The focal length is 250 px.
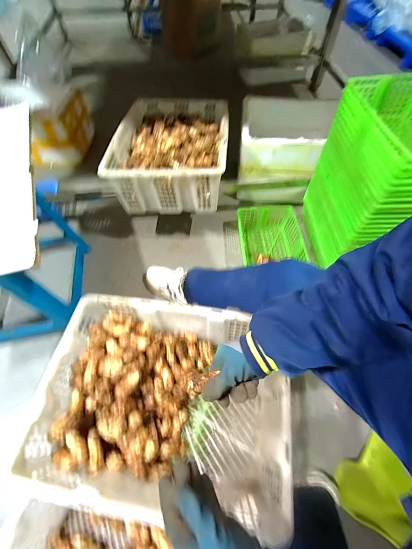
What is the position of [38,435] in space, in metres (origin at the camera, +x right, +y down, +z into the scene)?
(-0.313, 0.300, 0.483)

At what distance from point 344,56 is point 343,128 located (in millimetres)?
1576

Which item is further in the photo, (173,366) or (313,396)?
(313,396)

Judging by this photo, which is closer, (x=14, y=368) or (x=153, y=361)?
(x=153, y=361)

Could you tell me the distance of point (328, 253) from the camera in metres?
0.779

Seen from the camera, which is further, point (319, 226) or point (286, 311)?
point (319, 226)

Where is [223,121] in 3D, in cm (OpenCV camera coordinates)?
(6.1, -52.3, 82.9)

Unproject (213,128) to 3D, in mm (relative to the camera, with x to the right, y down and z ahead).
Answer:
(27, -496, 828)

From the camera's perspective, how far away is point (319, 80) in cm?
140.8

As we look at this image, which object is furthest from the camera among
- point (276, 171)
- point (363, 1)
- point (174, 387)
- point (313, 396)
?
point (363, 1)

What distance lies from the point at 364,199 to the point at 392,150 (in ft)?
0.369

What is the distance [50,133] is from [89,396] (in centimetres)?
105.3

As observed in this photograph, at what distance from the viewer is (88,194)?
0.877 m

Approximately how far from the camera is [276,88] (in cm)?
151.2

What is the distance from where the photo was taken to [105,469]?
49.4cm

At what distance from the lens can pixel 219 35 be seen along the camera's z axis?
5.671 ft

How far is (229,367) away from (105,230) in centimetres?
84.5

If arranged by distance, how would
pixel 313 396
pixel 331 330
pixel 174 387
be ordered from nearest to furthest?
pixel 331 330 < pixel 174 387 < pixel 313 396

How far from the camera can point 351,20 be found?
1813 millimetres

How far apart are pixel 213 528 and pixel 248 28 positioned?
6.149 feet

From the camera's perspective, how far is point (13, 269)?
0.421 meters

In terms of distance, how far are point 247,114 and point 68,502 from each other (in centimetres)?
127.4

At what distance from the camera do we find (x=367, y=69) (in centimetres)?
165.2
